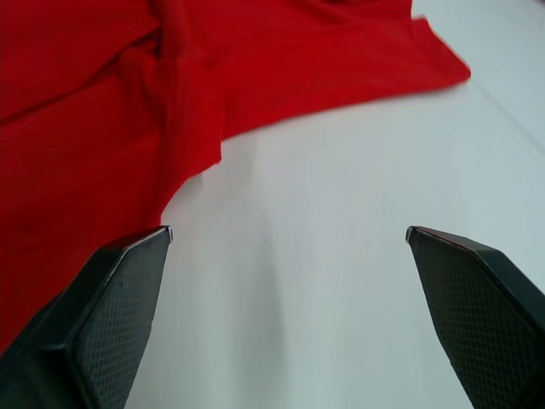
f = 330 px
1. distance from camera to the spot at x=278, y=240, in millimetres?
170 mm
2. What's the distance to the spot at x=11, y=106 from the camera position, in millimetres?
160 mm
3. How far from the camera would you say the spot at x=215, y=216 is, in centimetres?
16.6 cm
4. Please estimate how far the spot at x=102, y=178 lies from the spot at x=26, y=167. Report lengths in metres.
0.033 m
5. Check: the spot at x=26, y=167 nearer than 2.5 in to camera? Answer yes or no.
no
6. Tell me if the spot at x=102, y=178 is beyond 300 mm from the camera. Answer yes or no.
no
